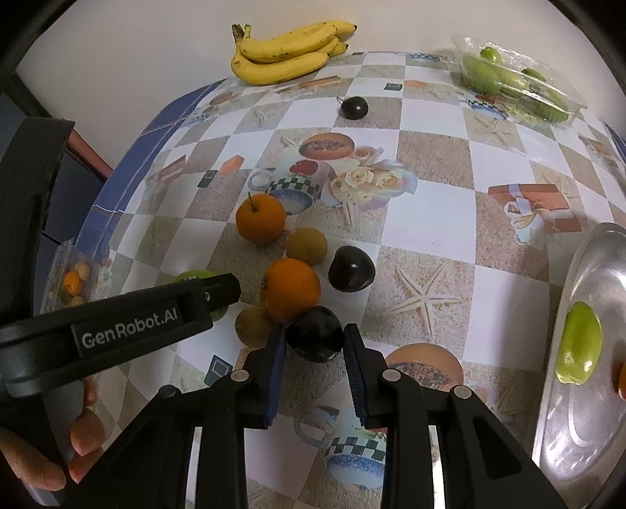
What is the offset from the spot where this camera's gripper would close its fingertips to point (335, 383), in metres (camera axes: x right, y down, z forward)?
(0.013, 0.031, 0.001)

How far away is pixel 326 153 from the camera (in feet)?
0.65

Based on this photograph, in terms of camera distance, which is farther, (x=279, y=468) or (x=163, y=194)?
(x=163, y=194)

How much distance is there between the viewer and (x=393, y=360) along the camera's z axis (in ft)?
0.41

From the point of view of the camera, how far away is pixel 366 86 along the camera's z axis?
8.90 inches

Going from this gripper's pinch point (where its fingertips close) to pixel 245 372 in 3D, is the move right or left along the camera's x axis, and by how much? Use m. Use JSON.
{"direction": "left", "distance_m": 0.025}

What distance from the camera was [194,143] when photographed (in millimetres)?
285

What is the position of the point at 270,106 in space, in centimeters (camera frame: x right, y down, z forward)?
(-5.5, -21.5, 26.1)

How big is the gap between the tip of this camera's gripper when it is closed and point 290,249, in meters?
0.06

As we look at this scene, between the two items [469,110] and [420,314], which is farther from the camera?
[469,110]

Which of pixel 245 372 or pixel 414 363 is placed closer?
pixel 245 372

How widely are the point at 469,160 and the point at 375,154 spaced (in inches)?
3.29

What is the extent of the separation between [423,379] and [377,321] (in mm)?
45

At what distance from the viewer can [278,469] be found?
0.12 m

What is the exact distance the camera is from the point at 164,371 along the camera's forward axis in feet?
0.54

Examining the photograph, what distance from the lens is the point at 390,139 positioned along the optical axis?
0.18 m

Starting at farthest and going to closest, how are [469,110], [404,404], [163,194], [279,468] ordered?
[163,194] → [469,110] → [279,468] → [404,404]

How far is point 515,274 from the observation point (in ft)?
0.39

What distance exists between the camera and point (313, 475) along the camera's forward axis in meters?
0.11

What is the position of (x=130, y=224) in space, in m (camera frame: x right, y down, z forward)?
(-0.261, -0.064, 0.268)

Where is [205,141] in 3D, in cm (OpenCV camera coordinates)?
(-14.7, -17.6, 27.5)

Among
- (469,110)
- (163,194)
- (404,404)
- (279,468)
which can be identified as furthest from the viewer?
(163,194)

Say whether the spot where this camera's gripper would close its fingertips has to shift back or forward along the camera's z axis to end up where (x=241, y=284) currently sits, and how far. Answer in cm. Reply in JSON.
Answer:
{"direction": "forward", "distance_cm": 4.5}

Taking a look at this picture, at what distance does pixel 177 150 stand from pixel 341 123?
0.26 metres

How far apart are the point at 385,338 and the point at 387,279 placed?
0.119ft

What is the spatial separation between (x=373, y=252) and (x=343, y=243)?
2.1 cm

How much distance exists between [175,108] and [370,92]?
488mm
